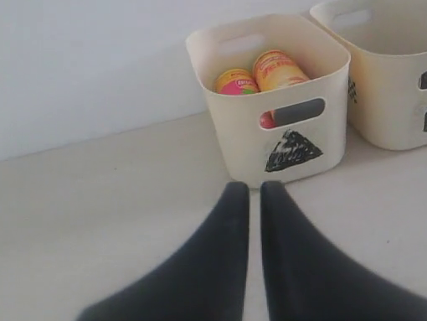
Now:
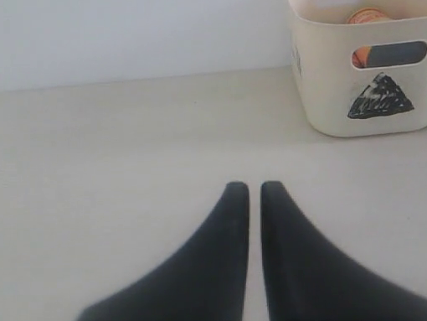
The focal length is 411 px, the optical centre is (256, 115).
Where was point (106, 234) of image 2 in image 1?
out of view
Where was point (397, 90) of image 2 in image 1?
[305, 141]
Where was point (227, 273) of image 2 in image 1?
on the gripper
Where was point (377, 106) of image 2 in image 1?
[290, 158]
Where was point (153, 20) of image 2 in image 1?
[57, 89]
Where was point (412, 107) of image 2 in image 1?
[321, 153]
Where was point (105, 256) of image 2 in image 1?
out of view
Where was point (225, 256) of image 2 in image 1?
on the gripper
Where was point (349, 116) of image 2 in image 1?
[267, 170]
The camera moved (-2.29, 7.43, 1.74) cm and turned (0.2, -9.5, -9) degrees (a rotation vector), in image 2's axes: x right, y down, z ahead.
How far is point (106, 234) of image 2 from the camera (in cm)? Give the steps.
Match in image 1: out of view, so can't triangulate
Estimated depth ≈ 39.4 cm
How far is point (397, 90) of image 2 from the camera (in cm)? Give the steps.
Match in image 1: (305, 141)
Lens distortion: small
Corrected for the turn = (305, 141) rotated by (-0.2, 9.5, 9) degrees = (371, 156)
Parallax in y = 156 - 90 = 66 px
Pixels from centre = 156 - 115 = 41 px
Depth = (focal length * move down - pixels from centre * move ahead) / parallax = (411 * 7.43 - 41 * 1.74) / 66 = (3053.73 - 71.34) / 66 = 2982.39 / 66 = 45.2 cm
